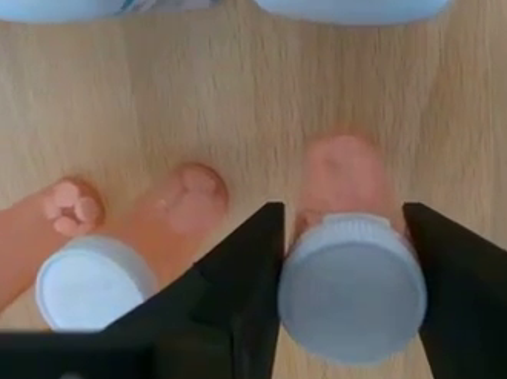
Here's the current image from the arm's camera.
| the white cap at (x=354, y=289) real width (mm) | 25 |
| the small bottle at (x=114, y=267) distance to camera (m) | 0.11 |
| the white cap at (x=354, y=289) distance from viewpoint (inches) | 3 |
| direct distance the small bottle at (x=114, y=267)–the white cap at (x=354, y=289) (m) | 0.06 |
